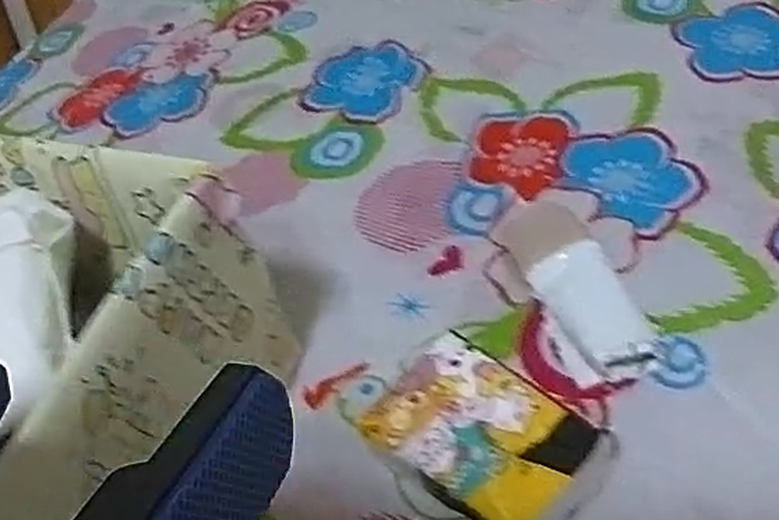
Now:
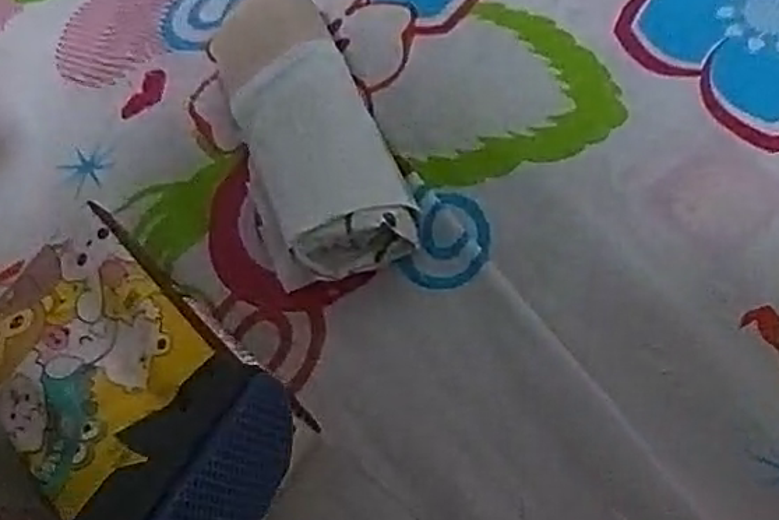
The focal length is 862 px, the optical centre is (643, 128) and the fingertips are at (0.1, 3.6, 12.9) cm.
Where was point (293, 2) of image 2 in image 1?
[558, 212]
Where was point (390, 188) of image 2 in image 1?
[647, 331]
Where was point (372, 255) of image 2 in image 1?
[637, 368]
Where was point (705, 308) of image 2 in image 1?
out of view
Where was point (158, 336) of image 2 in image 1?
[530, 402]
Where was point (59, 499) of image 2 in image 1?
[470, 500]
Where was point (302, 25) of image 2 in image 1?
[571, 230]
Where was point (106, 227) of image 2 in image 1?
[469, 344]
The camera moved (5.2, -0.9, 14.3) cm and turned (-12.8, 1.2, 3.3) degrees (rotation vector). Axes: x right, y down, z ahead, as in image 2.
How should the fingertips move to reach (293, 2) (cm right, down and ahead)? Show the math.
Match in image 1: (558, 212)
Lens distortion: too large to triangulate
Depth by eye ≈ 21.8 cm
Right of the camera ≈ -9.5 cm
Down from the camera ≈ -3.4 cm
From the fingertips = (right, down, depth) - fingertips = (-9.5, -3.4, 21.8) - (0.1, 3.6, 12.9) = (-9.6, -7.0, 8.9) cm
Is that point where the fingertips would close? no
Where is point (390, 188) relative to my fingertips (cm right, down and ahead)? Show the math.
Match in image 1: (647, 331)
Lens distortion: small
Corrected for the turn = (647, 331) rotated by (12.8, -1.2, -3.3) degrees = (635, 135)
Parallax in x = 635 - 390 = 245 px
Pixels from centre = 635 - 643 = -8 px
Depth = (focal length · move right - pixels from centre · move ahead) / parallax = (862 · 5.2 - (-8) · 14.3) / 245 = (4482.4 - (-114.4)) / 245 = 4596.8 / 245 = 18.8 cm
Right of the camera ≈ -5.7 cm
Down from the camera ≈ 1.3 cm
From the fingertips = (right, down, depth) - fingertips = (-5.7, 1.3, 18.8) - (0.1, 3.6, 12.9) = (-5.8, -2.3, 5.9) cm
Is that point where the fingertips would close? no
